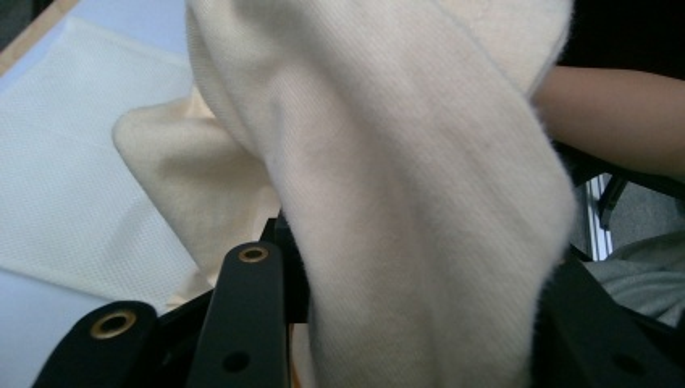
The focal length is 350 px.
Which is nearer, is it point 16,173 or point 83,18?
point 16,173

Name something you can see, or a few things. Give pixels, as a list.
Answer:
- cloth [388,177]

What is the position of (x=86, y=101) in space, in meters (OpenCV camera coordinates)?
(-0.289, -0.105, 0.392)

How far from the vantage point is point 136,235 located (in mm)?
342

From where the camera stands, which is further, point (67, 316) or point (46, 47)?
point (46, 47)

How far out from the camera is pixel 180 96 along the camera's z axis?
1.369ft

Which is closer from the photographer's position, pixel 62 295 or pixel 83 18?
pixel 62 295

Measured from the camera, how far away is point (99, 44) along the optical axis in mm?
425

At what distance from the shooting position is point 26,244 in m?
0.32

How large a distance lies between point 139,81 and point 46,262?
0.726ft

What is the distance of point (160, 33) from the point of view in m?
0.45

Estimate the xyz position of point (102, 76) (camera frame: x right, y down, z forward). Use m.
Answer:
(-0.282, -0.138, 0.409)

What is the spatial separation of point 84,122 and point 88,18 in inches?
6.16

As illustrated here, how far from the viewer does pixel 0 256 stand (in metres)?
0.32

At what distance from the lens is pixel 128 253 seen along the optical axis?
33.2 centimetres

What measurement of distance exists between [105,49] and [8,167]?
0.570ft

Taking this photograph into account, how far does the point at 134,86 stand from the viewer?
0.41 metres

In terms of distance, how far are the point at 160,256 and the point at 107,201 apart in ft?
0.27
